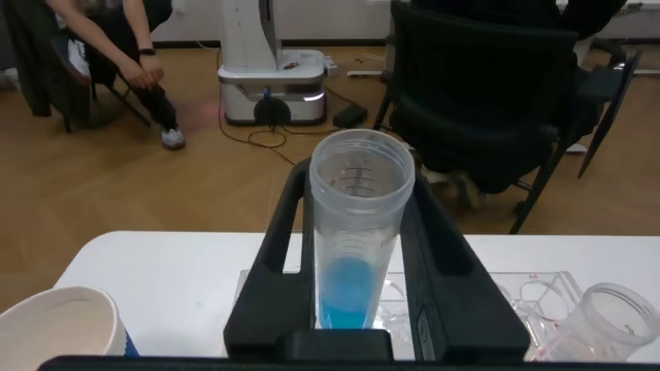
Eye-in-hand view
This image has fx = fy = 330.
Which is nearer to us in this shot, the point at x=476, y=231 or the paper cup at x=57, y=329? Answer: the paper cup at x=57, y=329
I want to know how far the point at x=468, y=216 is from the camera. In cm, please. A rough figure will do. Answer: 133 cm
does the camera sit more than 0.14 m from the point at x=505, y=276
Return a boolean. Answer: true
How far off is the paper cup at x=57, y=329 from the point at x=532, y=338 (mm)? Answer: 341 mm
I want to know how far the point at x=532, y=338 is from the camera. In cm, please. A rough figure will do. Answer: 27 cm
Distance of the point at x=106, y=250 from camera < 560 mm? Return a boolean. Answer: true
